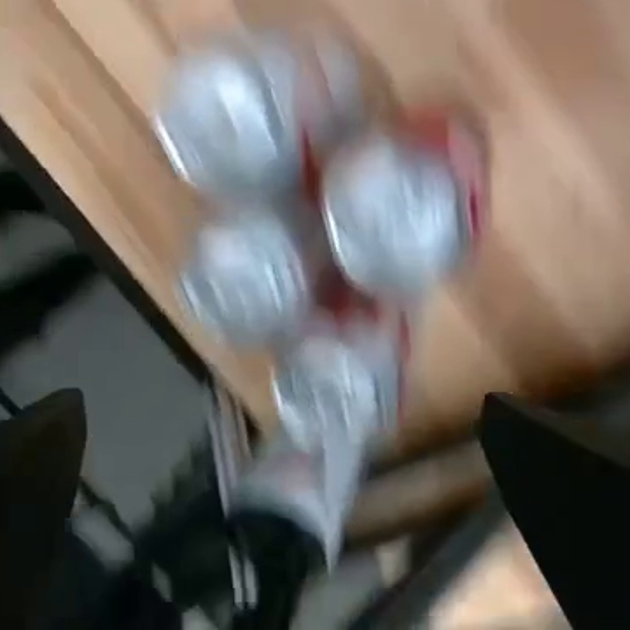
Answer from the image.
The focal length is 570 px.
**Question:** As seen from the camera, a string stretched from the silver lid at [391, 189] to the gripper would run in which direction, left or right? Answer in JSON.
**Answer:** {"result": "left"}

**Question:** With respect to the silver lid, does a leftward slide of the gripper in the camera image move it toward it or away from it? Answer in JSON.
**Answer:** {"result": "away from it"}

